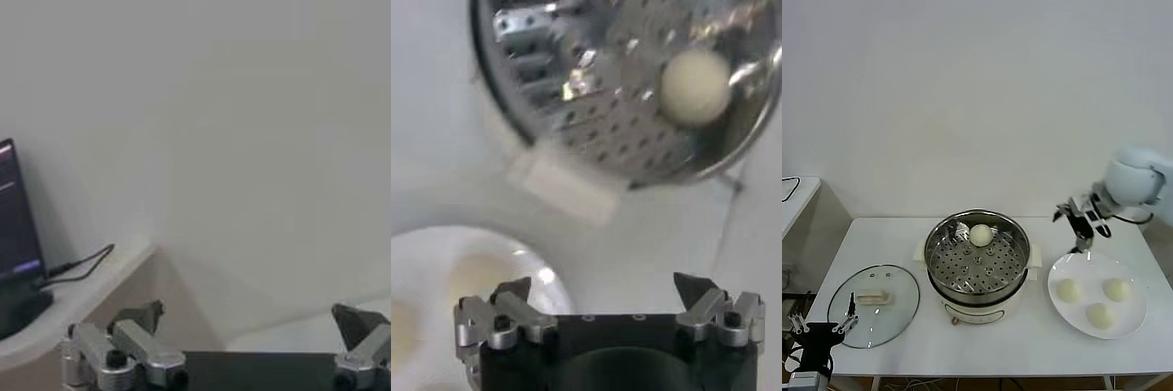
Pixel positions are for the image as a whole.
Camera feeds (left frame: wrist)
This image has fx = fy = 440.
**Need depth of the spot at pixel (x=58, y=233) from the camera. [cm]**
83.4

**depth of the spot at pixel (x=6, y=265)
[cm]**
80.7

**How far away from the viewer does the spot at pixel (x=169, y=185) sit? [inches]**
29.8

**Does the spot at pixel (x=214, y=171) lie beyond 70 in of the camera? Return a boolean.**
false

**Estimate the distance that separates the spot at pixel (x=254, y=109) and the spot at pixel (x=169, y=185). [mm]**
193

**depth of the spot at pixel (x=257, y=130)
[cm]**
69.6

